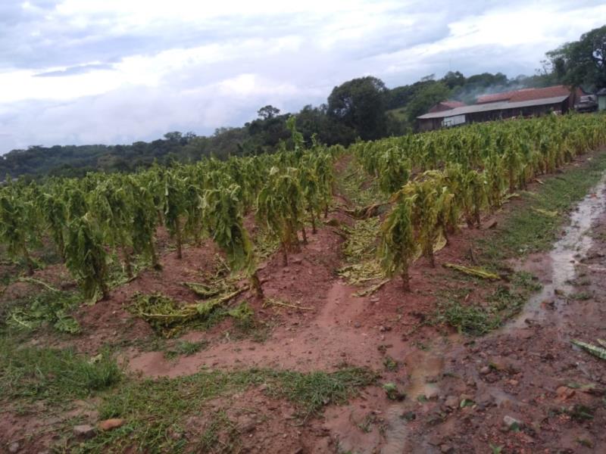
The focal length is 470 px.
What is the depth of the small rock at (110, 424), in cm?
556.1
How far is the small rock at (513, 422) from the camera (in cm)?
539.1
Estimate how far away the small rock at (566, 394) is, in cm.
576.6
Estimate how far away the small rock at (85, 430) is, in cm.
546.9
